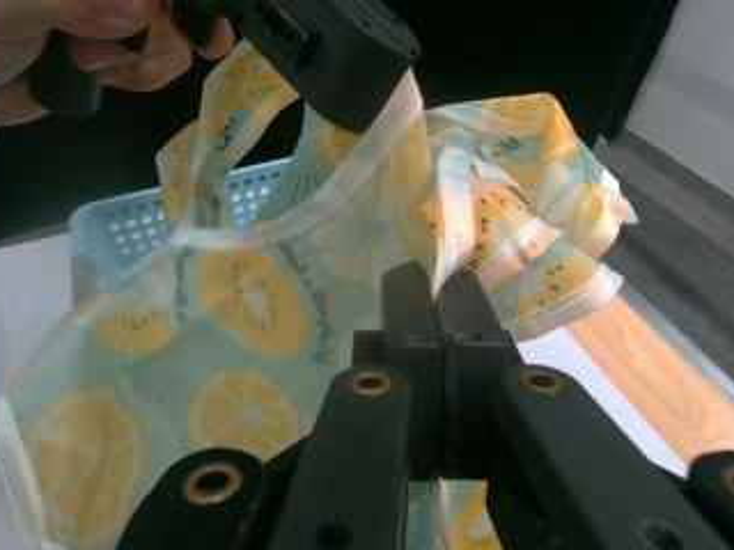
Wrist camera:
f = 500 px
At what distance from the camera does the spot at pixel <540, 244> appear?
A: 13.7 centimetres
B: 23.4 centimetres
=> A
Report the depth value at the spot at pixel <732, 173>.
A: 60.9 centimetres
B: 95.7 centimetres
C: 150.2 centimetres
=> C
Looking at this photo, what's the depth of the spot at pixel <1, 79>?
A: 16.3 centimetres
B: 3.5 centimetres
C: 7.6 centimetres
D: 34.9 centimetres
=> A
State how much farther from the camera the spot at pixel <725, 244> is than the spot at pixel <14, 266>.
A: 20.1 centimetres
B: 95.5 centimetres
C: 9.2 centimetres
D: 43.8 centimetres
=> B
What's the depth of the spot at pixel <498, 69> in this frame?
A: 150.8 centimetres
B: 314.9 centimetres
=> A
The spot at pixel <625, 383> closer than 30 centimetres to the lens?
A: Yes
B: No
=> B
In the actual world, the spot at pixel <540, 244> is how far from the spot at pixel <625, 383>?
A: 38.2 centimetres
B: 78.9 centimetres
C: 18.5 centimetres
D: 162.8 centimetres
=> A
